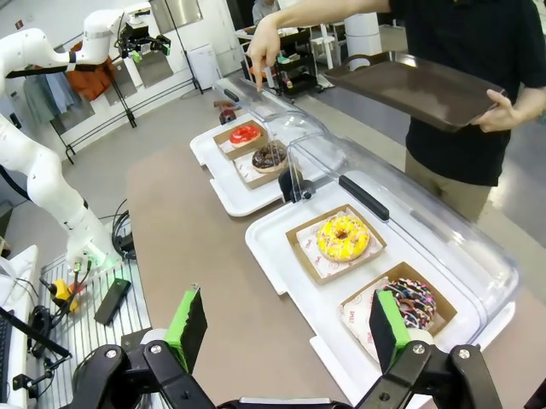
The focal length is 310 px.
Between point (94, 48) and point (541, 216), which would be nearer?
point (94, 48)

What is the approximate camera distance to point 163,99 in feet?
12.476

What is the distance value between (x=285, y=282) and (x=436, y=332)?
0.890 ft

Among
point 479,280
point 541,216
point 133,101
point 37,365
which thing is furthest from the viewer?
point 133,101

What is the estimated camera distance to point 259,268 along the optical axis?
58.7cm

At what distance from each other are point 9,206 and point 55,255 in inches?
75.60

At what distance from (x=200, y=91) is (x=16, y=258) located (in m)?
3.332

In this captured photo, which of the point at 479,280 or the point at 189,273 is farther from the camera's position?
the point at 189,273

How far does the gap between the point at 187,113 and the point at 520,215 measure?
3.283 m

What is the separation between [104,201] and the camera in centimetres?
243.3

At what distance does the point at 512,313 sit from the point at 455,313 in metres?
0.110

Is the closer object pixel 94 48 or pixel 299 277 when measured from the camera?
pixel 299 277

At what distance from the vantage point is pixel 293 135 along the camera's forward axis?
580mm

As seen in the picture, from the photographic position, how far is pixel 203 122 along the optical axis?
3009 millimetres

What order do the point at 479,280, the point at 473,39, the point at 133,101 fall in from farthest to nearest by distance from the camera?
the point at 133,101 > the point at 473,39 > the point at 479,280

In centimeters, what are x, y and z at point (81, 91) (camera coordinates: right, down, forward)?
(-232.9, -145.2, 305.0)

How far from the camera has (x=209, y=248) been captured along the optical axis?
654mm

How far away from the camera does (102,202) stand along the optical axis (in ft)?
7.968

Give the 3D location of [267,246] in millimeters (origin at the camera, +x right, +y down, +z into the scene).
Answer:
(-13, 69, 605)

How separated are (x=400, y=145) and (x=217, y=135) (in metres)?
1.683

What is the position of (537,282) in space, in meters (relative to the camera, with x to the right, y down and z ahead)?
(1.355, 0.366, 1.151)

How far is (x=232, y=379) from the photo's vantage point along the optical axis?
1.447 feet

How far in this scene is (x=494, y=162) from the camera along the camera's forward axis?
0.601 m
